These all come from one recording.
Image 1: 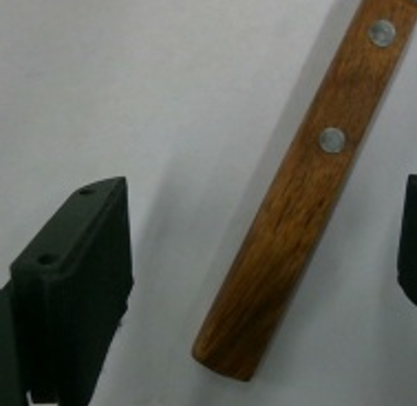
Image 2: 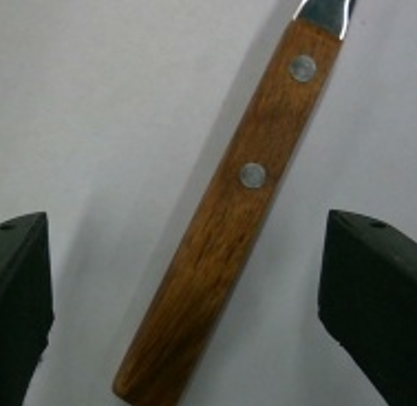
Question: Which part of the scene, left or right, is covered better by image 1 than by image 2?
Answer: Left

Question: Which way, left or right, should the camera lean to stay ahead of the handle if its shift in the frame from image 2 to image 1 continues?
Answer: Right

